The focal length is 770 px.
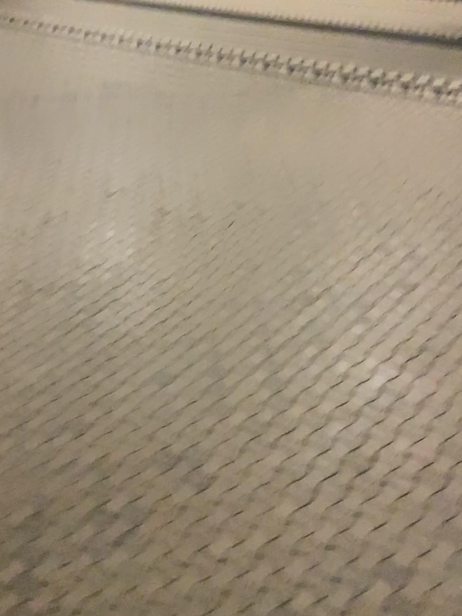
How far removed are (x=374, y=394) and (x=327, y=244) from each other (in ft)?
1.74

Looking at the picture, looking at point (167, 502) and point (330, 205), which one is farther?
point (330, 205)

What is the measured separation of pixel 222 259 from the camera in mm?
1890

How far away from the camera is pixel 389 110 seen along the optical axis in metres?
2.53

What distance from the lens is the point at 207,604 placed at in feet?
3.79

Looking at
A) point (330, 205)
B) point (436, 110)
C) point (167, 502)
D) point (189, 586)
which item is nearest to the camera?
point (189, 586)

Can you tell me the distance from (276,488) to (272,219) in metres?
0.88

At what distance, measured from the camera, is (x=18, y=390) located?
1568 millimetres

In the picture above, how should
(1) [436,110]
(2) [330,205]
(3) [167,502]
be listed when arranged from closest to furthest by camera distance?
(3) [167,502]
(2) [330,205]
(1) [436,110]

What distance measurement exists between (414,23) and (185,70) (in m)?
1.00

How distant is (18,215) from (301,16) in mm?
1926

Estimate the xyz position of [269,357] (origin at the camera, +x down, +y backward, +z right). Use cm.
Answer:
(10, -158, 8)

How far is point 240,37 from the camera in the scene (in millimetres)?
3279

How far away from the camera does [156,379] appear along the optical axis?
156cm

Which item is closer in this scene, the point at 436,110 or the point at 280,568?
the point at 280,568

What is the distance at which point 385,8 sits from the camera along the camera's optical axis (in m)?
3.43

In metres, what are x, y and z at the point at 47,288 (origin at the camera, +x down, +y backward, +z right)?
(-0.05, -1.86, -0.44)

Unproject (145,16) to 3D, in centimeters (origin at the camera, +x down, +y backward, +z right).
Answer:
(-145, -374, -42)

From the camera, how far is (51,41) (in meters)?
3.58

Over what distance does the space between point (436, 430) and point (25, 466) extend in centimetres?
73

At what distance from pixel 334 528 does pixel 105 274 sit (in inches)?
35.6

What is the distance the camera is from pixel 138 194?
7.26 ft
